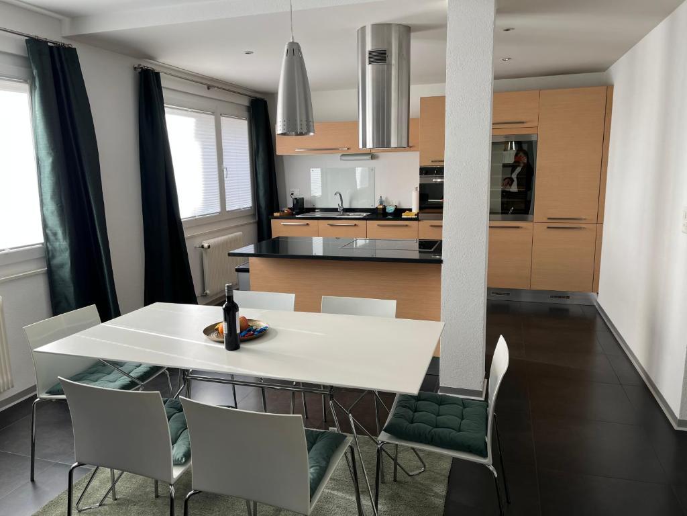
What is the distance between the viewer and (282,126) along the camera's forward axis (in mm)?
2484

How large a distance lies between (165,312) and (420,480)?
1.69 metres

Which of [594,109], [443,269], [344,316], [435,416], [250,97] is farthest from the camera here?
[250,97]

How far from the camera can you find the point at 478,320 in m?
3.30

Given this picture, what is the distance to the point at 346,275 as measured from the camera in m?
4.02

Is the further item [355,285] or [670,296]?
[355,285]

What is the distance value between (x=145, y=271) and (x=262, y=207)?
241 centimetres

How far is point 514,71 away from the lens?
5617mm

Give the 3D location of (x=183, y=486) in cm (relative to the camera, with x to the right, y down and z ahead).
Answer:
(-80, 115, 258)

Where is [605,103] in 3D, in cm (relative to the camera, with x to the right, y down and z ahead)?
(272, -160, 532)

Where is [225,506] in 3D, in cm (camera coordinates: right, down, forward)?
(-56, 117, 243)

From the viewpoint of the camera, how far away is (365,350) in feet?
7.50

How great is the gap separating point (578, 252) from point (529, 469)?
3.55 metres

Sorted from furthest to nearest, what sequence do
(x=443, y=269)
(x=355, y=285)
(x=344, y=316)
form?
(x=355, y=285), (x=443, y=269), (x=344, y=316)

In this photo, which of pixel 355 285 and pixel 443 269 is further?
pixel 355 285

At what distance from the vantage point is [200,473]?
1804 mm

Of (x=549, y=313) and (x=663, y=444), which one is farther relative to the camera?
(x=549, y=313)

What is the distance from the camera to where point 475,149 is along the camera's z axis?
3131 millimetres

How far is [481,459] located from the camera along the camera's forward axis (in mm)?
2020

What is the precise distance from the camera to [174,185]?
16.0ft

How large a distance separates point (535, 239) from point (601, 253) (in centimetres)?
68

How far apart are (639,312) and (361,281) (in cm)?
214

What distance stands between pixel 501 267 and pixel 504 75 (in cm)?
219
